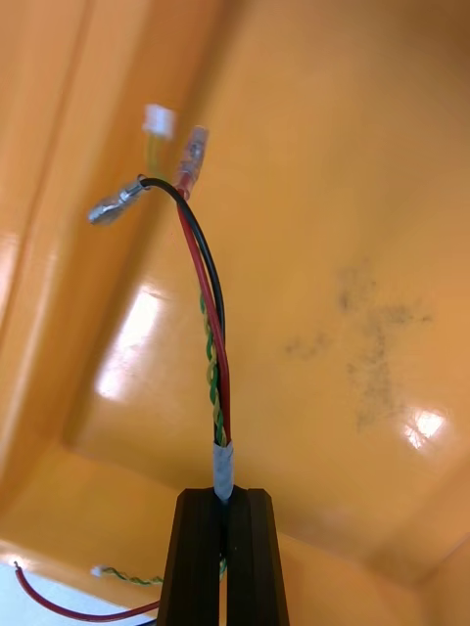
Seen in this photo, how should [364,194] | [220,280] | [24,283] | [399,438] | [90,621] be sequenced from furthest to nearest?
[90,621], [399,438], [220,280], [364,194], [24,283]

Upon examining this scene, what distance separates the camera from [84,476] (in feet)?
0.768

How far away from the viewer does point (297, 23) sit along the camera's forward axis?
0.155 m

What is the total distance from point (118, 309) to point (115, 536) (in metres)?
0.126

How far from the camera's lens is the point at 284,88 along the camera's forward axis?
6.46 inches

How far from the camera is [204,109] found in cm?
16.9

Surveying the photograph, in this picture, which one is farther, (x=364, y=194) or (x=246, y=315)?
(x=246, y=315)

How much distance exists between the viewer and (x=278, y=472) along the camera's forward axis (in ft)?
0.785

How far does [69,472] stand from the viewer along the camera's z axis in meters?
0.232

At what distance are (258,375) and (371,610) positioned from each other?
0.562ft

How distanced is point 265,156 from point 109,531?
21.4 centimetres

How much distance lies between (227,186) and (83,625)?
1.175ft

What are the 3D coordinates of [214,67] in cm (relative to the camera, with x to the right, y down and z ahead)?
(-0.5, -10.5, 16.3)

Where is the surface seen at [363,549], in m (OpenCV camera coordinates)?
(0.092, 0.159, 0.257)

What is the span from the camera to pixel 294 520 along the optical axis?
253 mm

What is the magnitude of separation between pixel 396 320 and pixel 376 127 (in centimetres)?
9.2

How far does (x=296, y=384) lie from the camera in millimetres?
215

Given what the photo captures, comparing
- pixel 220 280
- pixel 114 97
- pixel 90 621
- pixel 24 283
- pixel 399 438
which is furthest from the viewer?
pixel 90 621

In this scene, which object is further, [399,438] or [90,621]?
[90,621]

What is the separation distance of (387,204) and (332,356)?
8.1cm

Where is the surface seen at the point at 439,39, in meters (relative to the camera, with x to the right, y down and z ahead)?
(0.085, -0.109, 0.153)

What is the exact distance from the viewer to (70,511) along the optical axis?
0.698 ft

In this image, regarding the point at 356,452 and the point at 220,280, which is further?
the point at 356,452
